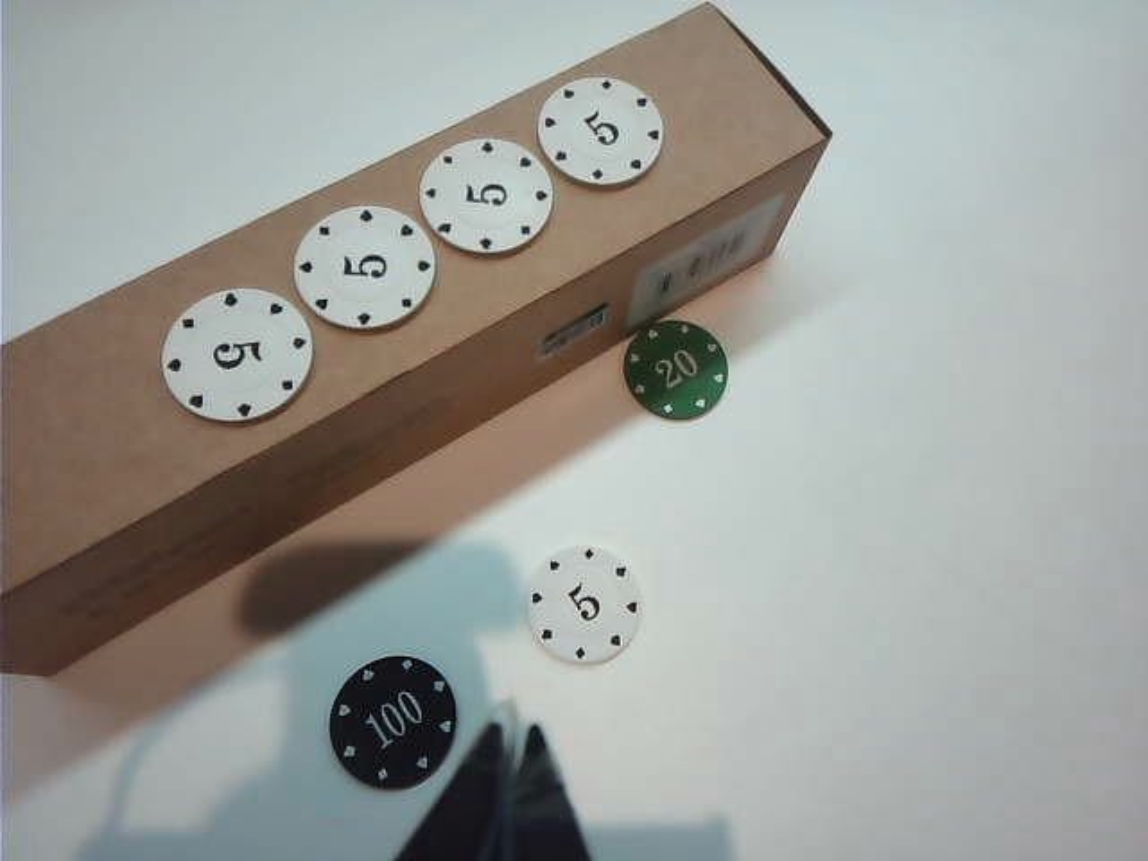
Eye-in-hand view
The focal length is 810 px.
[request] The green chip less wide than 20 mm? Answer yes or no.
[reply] no
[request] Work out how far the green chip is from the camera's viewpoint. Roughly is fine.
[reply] 300 mm
